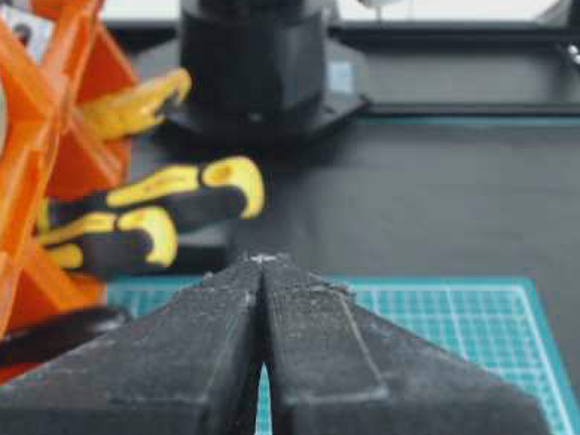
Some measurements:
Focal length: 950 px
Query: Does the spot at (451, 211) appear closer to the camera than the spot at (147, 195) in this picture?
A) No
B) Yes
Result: A)
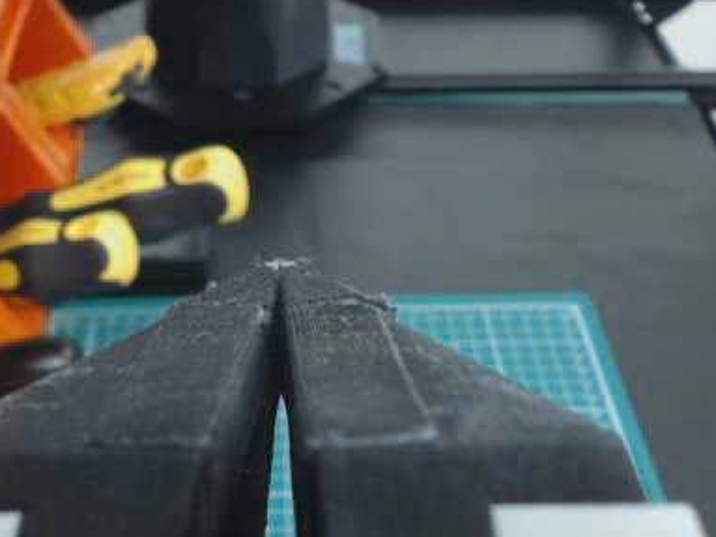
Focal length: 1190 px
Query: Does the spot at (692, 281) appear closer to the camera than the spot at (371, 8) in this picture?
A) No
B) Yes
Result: B)
